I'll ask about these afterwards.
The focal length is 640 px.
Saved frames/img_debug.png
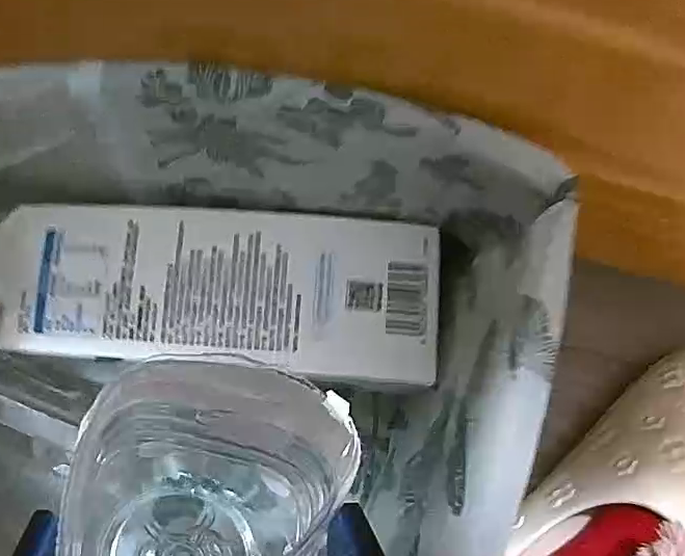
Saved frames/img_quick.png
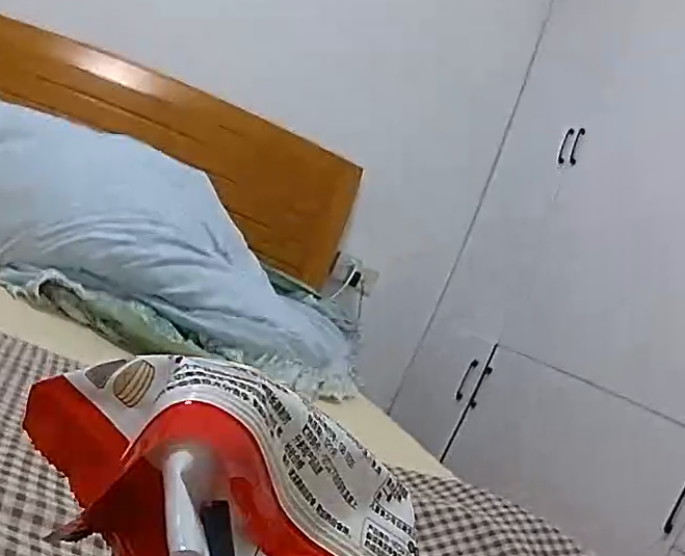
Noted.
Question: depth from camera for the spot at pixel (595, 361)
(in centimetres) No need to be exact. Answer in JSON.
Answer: {"value_cm": 141}

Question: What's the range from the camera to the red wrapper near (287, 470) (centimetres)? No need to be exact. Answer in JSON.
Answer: {"value_cm": 12}

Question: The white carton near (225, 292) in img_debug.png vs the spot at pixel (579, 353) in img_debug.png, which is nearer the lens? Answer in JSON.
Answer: {"value": "white carton near (225, 292) in img_debug.png"}

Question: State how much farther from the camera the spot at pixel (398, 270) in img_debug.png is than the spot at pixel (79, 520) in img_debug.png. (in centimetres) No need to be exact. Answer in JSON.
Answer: {"value_cm": 17}

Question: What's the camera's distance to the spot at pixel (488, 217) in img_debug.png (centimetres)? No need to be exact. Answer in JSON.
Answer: {"value_cm": 23}

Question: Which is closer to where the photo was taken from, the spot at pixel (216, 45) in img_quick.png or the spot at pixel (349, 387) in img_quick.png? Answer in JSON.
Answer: {"value": "spot at pixel (349, 387) in img_quick.png"}

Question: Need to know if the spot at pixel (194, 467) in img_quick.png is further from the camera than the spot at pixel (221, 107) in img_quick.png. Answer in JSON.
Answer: {"value": false}

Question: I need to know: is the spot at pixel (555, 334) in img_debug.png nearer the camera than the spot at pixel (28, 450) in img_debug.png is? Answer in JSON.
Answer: {"value": true}

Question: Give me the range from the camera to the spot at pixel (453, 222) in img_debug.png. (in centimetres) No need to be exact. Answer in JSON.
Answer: {"value_cm": 25}

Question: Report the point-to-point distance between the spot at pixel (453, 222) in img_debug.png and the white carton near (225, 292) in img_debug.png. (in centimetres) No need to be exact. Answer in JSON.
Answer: {"value_cm": 10}

